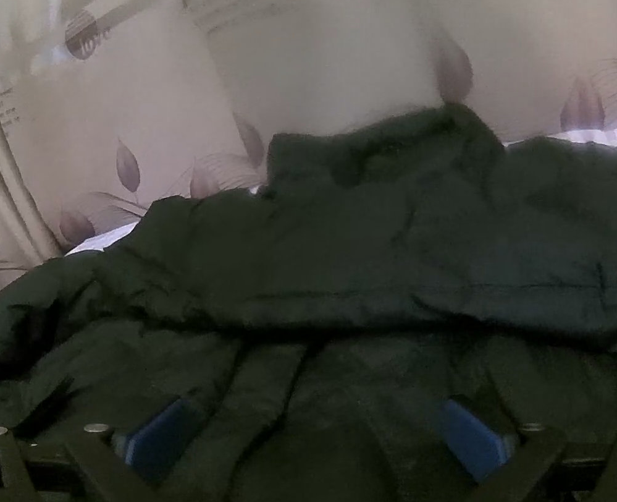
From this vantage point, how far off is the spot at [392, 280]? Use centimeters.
It's roughly 19.3 cm from the lens.
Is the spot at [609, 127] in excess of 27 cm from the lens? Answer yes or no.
yes
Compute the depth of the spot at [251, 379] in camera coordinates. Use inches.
It's roughly 7.7 in from the lens.
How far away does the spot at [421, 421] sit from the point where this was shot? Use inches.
5.7 in from the camera.
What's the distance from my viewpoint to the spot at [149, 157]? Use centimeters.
Somewhere near 66.8 cm.
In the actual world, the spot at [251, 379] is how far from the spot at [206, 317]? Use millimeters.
My estimate is 60 mm.
